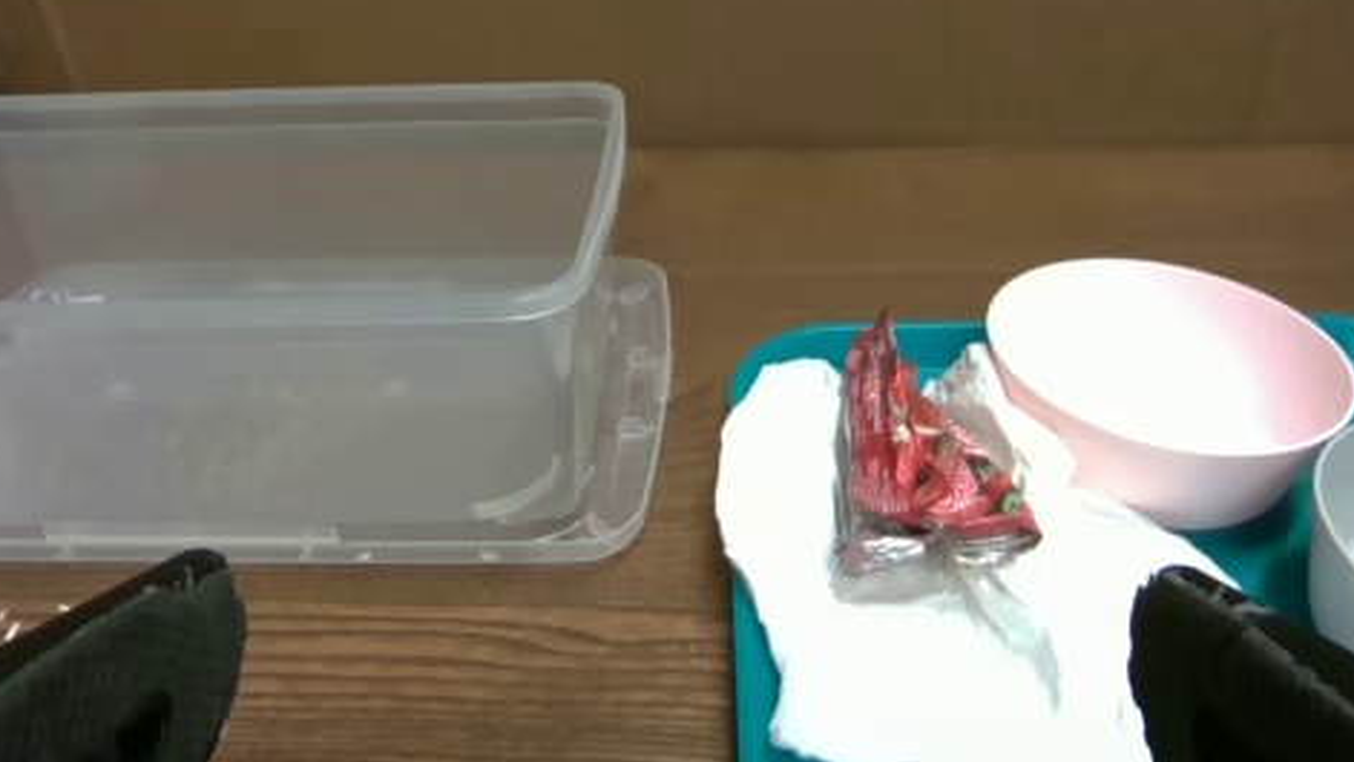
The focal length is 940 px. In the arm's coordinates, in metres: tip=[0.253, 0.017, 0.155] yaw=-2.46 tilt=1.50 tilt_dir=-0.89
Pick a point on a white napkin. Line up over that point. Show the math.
White napkin: at (961, 688)
Spot straight below the gripper: below the image
Gap right in the image ≈ 0.071 m
Gap up in the image ≈ 0.099 m
Image right, in the arm's axes = (cos(yaw), sin(yaw)) = (cos(-2.46), sin(-2.46)) = (-0.777, -0.630)
Image up, in the arm's axes = (-sin(yaw), cos(yaw)) = (0.630, -0.777)
Move = gap right × image right + gap up × image up = 0.071 × (-0.777, -0.630) + 0.099 × (0.630, -0.777) = (0.007, -0.122) m
Target = tip + move = (0.253, 0.017) + (0.007, -0.122) = (0.260, -0.105) m
Length of the move = √(0.007² + (-0.122)²) = 0.122 m
Lined up before moving (within 0.02 m)? 0.122 ≥ 0.02, so no
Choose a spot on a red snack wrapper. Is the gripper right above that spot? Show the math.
Red snack wrapper: at (929, 501)
Spot straight below the gripper: below the image
Gap right in the image ≈ 0.074 m
Gap up in the image ≈ 0.158 m
Image right, in the arm's axes = (cos(yaw), sin(yaw)) = (cos(-2.46), sin(-2.46)) = (-0.777, -0.630)
Image up, in the arm's axes = (-sin(yaw), cos(yaw)) = (0.630, -0.777)
Move = gap right × image right + gap up × image up = 0.074 × (-0.777, -0.630) + 0.158 × (0.630, -0.777) = (0.042, -0.169) m
Target = tip + move = (0.253, 0.017) + (0.042, -0.169) = (0.295, -0.152) m
Length of the move = √(0.042² + (-0.169)²) = 0.174 m
Lined up (within 0.02 m)? 0.174 ≥ 0.02, so no
